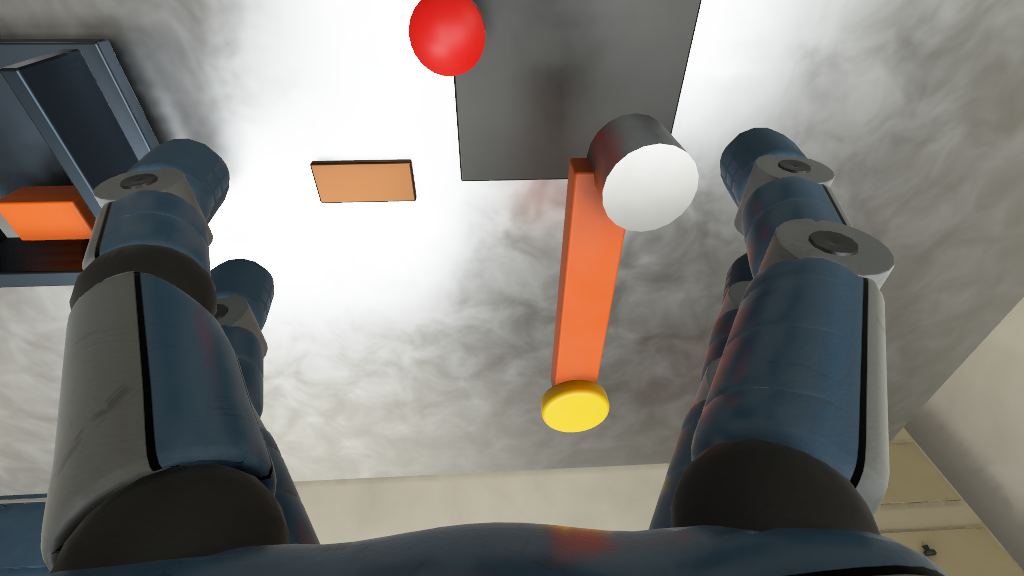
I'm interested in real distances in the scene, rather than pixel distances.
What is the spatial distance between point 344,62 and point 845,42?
0.408 meters

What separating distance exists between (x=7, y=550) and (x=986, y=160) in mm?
2658

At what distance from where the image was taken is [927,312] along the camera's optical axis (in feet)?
1.900

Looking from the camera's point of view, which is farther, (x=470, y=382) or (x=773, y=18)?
(x=470, y=382)

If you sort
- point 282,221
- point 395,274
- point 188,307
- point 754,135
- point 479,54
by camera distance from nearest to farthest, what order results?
point 188,307 < point 754,135 < point 479,54 < point 282,221 < point 395,274

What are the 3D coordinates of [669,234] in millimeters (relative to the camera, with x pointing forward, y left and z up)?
(484, -167, 57)

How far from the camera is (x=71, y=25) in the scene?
1.110ft

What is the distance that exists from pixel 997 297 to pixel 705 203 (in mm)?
434

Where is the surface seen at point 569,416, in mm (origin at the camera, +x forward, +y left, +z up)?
(374, -47, -105)

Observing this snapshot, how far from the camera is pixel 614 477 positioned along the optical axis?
7.496 feet

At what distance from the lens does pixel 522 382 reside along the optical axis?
62.2 cm

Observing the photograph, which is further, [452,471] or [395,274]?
[452,471]

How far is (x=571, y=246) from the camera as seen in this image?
0.934 ft

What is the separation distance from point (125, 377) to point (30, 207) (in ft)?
1.497

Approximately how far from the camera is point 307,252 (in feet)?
1.553

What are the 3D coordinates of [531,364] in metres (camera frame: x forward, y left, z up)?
(0.600, -0.026, -0.101)

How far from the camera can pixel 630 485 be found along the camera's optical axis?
2253 millimetres

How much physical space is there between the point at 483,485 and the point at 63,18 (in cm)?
225.2

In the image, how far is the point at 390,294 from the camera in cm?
51.4

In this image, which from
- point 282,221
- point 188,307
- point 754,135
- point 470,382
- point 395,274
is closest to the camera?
point 188,307

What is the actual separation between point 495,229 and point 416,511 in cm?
206.2

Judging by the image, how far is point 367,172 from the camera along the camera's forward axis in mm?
414
